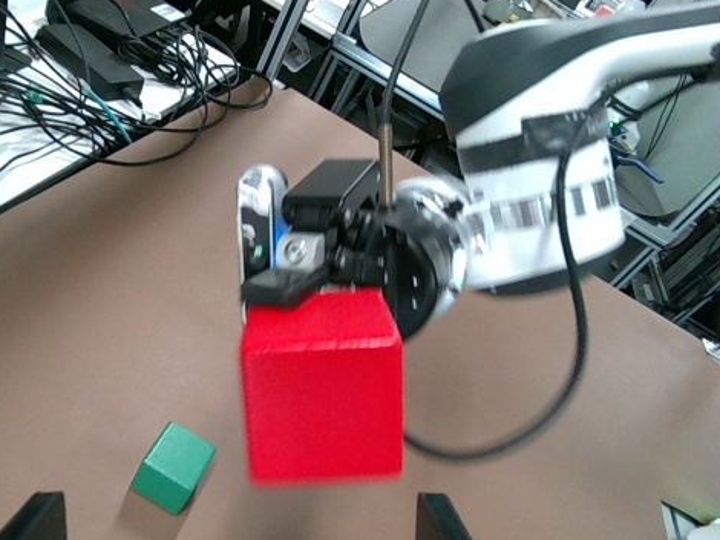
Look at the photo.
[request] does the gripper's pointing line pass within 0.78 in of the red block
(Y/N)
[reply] N
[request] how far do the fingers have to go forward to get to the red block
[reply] 3.8 in forward.
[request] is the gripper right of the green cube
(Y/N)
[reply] Y
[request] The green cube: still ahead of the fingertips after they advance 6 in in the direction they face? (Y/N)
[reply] Y
